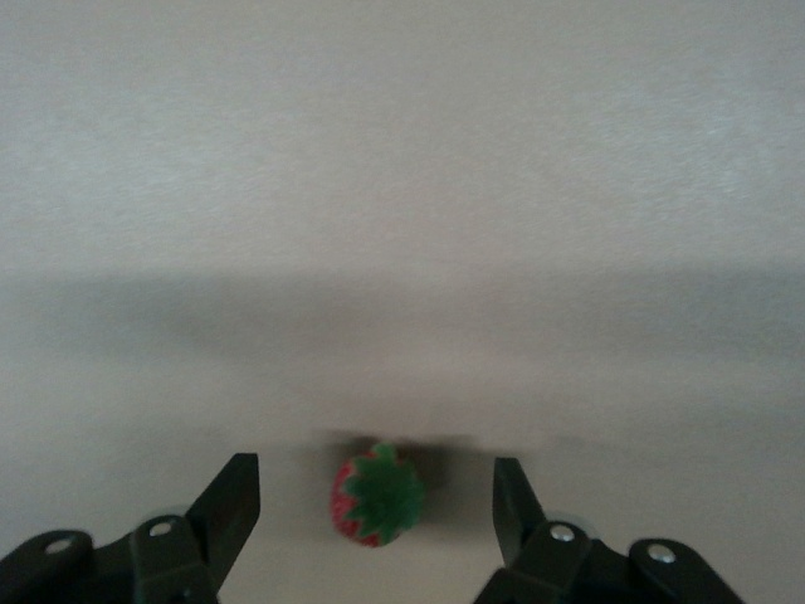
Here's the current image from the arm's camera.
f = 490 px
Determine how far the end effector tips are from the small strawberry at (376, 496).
It measures 0.8 cm.
